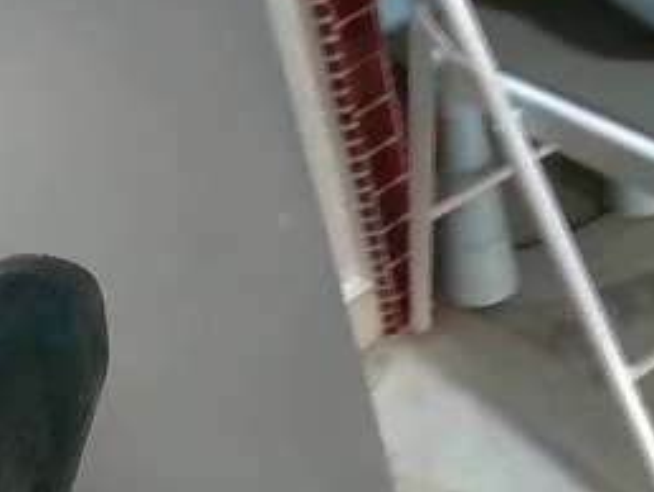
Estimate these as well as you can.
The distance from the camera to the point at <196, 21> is 32.9 cm.
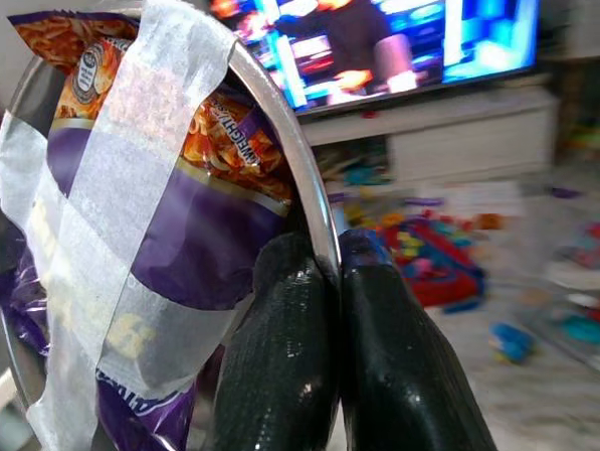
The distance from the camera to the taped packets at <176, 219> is 10.6 cm.
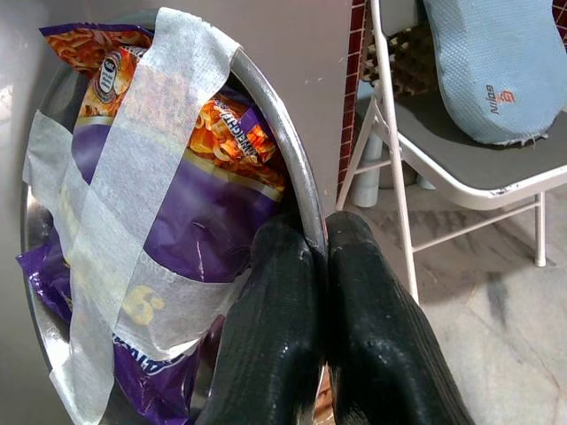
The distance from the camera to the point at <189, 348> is 12.2 cm.
